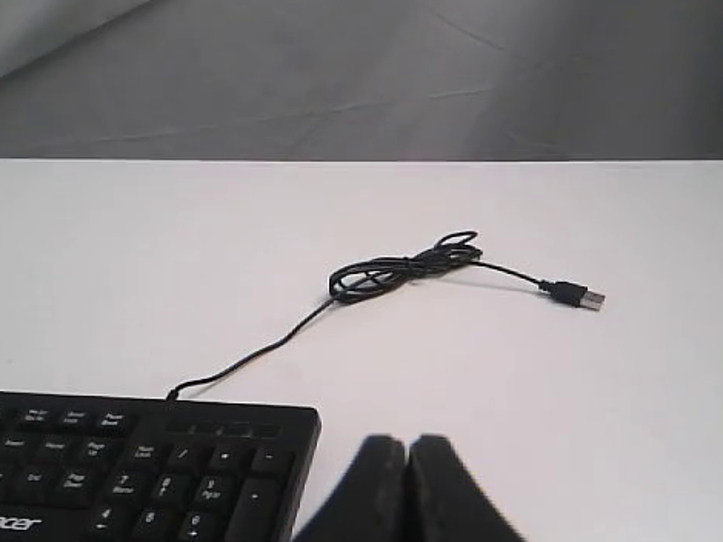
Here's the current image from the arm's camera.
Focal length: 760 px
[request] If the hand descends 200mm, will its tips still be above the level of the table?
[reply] No
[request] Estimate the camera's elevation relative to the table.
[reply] About 267mm
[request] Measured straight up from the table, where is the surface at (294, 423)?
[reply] About 23mm
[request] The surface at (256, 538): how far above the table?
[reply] About 24mm
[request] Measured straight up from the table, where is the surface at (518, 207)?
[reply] About 0mm
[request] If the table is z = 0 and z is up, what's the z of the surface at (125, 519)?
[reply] About 26mm
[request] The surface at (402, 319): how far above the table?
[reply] About 0mm
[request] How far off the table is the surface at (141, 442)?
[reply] About 26mm
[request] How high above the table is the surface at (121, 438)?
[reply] About 24mm
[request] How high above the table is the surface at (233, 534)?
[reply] About 25mm
